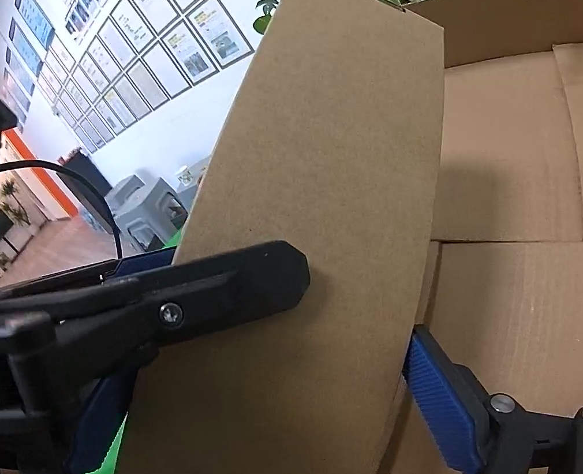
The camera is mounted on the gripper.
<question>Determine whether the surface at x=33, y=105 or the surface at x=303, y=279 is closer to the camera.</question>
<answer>surface at x=303, y=279</answer>
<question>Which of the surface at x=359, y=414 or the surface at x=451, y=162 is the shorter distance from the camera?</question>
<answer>surface at x=359, y=414</answer>
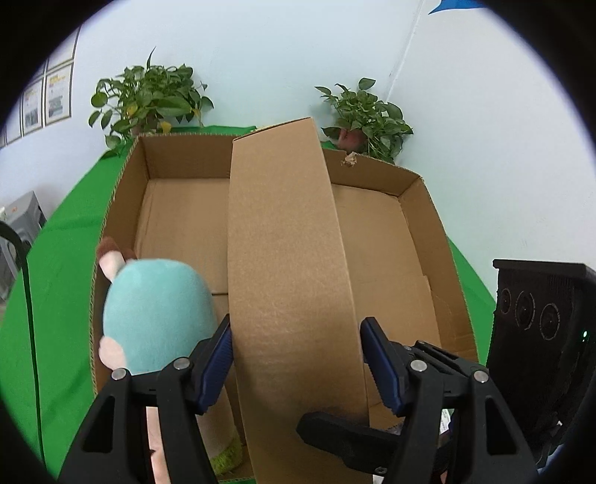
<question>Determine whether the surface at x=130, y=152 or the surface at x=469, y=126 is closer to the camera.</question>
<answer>surface at x=130, y=152</answer>
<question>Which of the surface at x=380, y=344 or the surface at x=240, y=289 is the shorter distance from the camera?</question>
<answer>surface at x=380, y=344</answer>
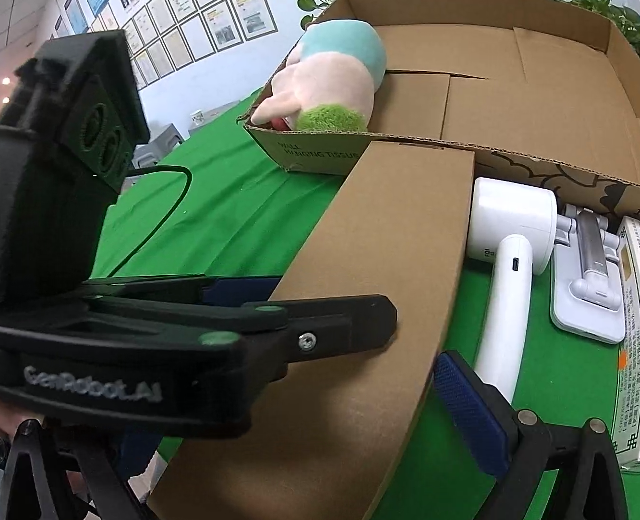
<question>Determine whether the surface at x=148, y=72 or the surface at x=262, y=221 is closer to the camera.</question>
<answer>surface at x=262, y=221</answer>
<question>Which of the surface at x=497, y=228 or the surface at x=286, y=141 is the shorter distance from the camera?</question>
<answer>surface at x=497, y=228</answer>
